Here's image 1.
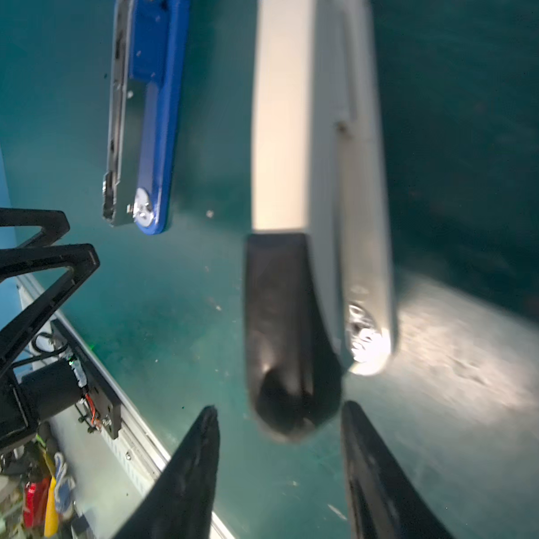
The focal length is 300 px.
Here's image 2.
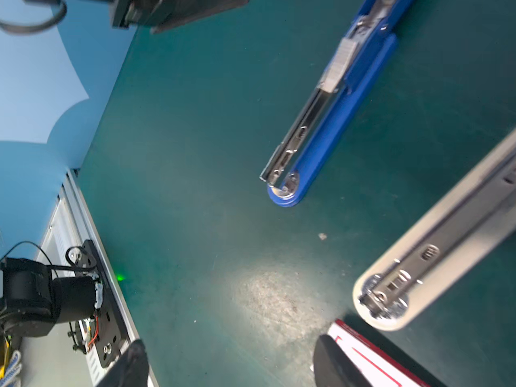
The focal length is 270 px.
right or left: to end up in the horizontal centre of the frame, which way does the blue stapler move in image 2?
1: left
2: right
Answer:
1: left
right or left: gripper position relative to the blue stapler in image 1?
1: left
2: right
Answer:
2: right
